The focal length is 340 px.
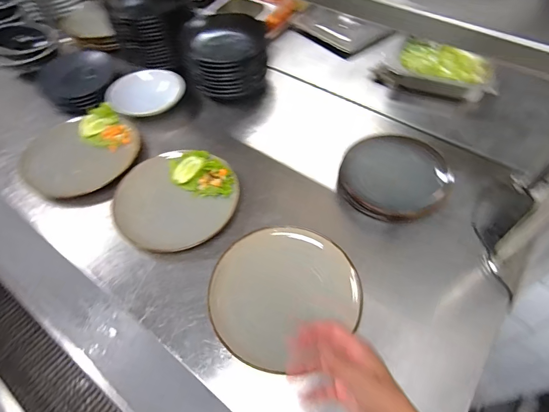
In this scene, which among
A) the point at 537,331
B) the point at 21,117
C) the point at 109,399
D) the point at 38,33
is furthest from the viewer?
the point at 109,399

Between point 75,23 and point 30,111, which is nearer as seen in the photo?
point 30,111

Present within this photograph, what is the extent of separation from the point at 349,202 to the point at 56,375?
1314mm

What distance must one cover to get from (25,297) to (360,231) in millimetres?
1496

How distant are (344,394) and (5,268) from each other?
5.584ft

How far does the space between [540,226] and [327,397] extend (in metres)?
0.426

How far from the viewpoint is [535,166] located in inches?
28.12

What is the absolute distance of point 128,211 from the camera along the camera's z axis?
70.7cm

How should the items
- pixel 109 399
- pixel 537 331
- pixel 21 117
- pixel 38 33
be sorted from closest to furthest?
1. pixel 537 331
2. pixel 21 117
3. pixel 38 33
4. pixel 109 399

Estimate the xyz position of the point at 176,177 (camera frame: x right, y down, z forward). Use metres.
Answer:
(-0.216, -0.063, 0.745)

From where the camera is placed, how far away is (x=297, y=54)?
1.059 m

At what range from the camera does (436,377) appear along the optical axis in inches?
21.29

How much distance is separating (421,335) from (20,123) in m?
1.077

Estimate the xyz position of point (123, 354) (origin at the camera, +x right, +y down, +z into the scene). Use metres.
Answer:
(-0.606, 0.592, 1.358)

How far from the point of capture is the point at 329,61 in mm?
1056

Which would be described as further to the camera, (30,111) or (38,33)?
(38,33)

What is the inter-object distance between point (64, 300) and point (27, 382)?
1.035ft

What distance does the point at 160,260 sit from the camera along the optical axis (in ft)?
2.179

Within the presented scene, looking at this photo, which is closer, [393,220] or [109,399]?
[393,220]

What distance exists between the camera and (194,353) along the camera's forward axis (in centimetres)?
56.2

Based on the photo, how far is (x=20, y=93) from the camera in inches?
37.78

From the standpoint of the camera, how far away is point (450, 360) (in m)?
0.540

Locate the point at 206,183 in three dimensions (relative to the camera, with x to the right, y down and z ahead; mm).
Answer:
(-148, -48, 737)
